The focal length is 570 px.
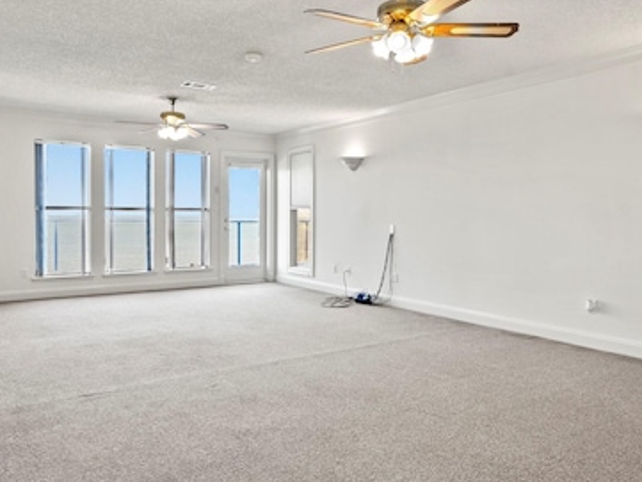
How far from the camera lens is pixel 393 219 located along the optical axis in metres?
7.33

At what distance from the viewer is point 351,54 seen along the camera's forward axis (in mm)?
4831

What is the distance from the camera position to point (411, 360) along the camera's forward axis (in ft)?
15.5

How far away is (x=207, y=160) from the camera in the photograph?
9.12m

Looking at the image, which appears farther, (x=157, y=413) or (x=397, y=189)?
(x=397, y=189)

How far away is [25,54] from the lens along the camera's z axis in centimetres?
486

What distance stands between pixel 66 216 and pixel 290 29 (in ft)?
17.1

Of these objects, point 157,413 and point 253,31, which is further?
point 253,31

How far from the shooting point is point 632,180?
4844 mm

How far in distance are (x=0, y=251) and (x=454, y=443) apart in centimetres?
658

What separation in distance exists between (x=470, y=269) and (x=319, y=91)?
2.58 m

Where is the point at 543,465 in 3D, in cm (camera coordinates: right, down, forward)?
(107, 108, 281)

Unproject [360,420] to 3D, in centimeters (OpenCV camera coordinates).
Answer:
(23, 104, 336)

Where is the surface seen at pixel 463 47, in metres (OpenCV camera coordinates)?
(1.17, -1.60, 4.60)

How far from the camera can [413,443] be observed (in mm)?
3041

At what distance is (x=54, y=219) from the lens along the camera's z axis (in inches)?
310

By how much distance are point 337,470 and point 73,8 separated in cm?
333

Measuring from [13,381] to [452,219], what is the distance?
457 cm

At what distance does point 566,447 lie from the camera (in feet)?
9.91

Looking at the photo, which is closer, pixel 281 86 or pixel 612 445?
pixel 612 445

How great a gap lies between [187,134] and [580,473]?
590cm

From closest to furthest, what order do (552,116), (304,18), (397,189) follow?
(304,18)
(552,116)
(397,189)

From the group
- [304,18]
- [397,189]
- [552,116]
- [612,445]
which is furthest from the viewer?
[397,189]
